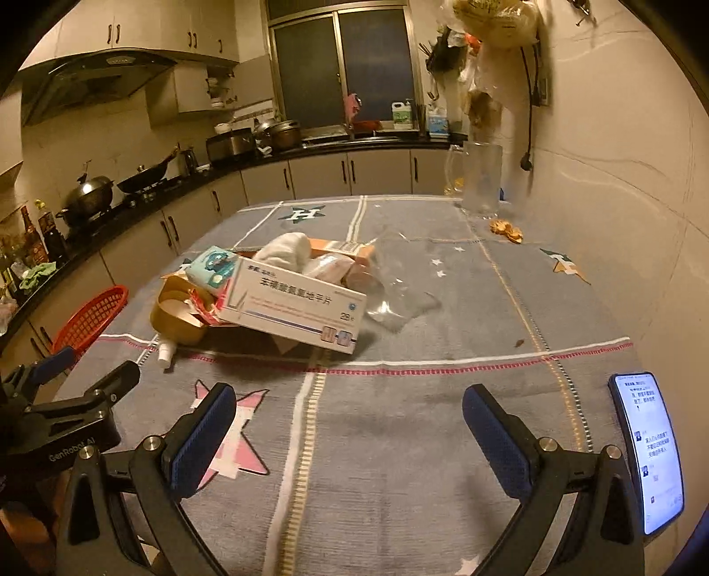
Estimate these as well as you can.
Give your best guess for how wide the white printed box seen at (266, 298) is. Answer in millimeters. about 50 mm
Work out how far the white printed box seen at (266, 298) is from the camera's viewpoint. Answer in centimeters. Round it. about 20 cm
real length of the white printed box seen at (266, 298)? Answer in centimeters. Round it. about 11 cm
